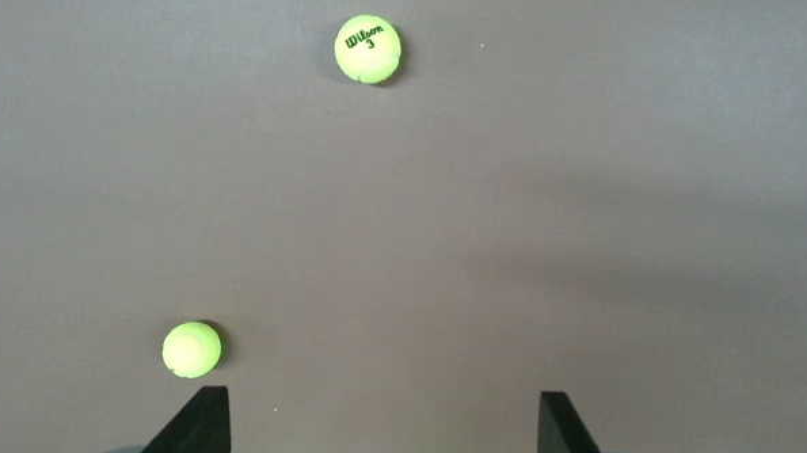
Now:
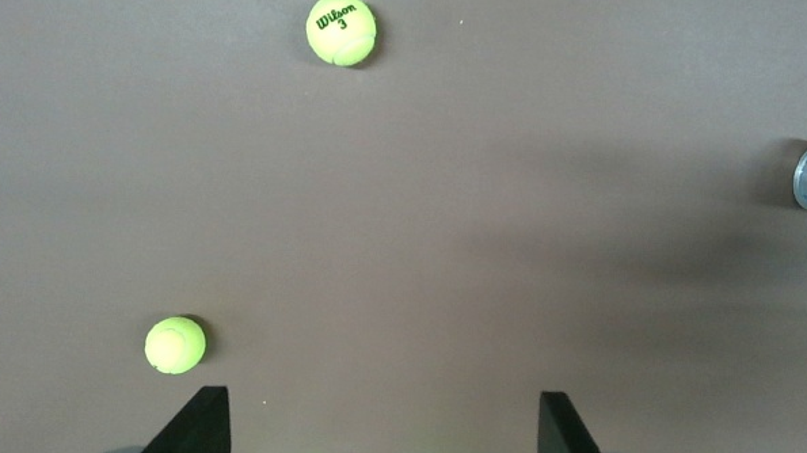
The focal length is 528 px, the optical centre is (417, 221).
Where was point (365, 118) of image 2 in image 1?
[386, 134]
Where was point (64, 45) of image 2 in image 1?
[101, 56]
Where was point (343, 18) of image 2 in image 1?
[371, 38]
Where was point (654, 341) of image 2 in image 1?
[661, 359]
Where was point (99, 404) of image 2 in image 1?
[112, 407]
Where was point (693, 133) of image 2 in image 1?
[702, 158]
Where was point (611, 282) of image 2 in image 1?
[619, 301]
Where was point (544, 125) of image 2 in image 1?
[559, 146]
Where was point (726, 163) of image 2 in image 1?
[734, 187]
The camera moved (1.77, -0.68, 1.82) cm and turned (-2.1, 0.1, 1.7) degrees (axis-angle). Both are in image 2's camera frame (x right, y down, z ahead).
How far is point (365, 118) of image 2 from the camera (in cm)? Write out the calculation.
Same point in image 1: (386, 134)
Lens distortion: small
Corrected for the turn = (386, 134) rotated by (2.1, -0.1, -1.7) degrees = (382, 115)
Parallax in x = 382 - 365 = 17 px
Pixels from centre = 382 - 417 = -35 px
Depth = (focal length * move right - pixels from centre * move ahead) / parallax = (528 * 1.77 - (-35) * 1.82) / 17 = (934.56 - (-63.7)) / 17 = 998.26 / 17 = 58.7 cm
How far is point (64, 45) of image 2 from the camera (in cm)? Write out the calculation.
Same point in image 1: (101, 56)
Lens distortion: small
Corrected for the turn = (101, 56) rotated by (2.1, -0.1, -1.7) degrees = (91, 44)
Parallax in x = 91 - 64 = 27 px
Pixels from centre = 91 - 417 = -326 px
Depth = (focal length * move right - pixels from centre * move ahead) / parallax = (528 * 1.77 - (-326) * 1.82) / 27 = (934.56 - (-593.32)) / 27 = 1527.88 / 27 = 56.6 cm
